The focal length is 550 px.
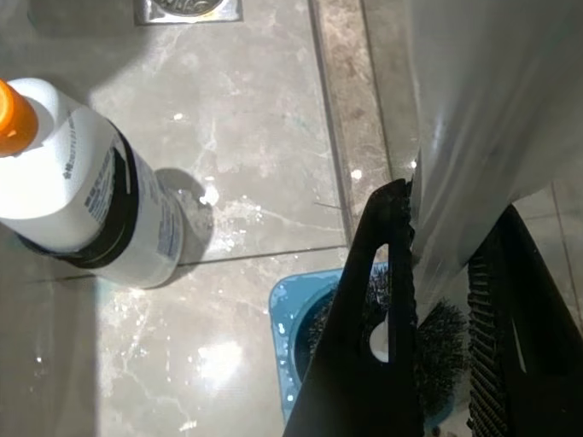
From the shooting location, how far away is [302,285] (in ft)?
1.042

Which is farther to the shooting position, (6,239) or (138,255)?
(6,239)

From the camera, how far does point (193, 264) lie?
1.671ft

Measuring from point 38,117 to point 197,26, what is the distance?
33.0 cm

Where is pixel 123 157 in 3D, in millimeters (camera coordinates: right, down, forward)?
(-97, -36, 349)

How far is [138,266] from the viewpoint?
422mm

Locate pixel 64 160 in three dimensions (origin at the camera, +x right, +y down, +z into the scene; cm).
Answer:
(-10.7, -2.8, 28.6)

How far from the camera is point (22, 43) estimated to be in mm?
563

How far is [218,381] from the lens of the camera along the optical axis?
487mm

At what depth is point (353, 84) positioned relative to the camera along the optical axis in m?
0.499

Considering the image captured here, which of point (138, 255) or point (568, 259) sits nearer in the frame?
point (138, 255)

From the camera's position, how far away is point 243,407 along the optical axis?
0.481m

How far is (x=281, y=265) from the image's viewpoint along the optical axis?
0.506m

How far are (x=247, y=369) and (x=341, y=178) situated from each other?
189 mm

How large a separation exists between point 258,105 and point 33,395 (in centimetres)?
31.5

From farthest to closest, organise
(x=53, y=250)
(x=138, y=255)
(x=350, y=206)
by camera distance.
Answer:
(x=350, y=206) > (x=138, y=255) > (x=53, y=250)

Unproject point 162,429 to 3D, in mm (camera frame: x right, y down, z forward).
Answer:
(-105, 176, 479)

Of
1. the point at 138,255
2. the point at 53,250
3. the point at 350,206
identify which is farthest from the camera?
the point at 350,206

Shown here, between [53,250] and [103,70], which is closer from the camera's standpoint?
[53,250]

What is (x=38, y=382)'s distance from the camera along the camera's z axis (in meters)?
0.489

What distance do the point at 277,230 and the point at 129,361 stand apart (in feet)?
0.547

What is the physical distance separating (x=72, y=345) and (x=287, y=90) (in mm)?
296

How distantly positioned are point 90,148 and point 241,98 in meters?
0.258
